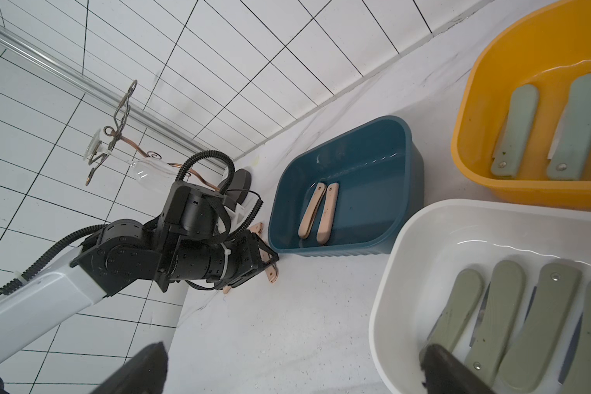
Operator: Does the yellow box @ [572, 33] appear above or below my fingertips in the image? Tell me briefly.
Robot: In the image, the yellow box @ [572, 33] is above the fingertips.
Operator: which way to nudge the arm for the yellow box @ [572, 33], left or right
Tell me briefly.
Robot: Right!
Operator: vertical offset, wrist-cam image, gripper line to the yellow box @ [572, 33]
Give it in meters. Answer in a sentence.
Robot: Offset is 0.12 m up.
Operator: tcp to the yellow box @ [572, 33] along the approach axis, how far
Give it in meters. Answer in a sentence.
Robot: The yellow box @ [572, 33] is 0.21 m ahead.
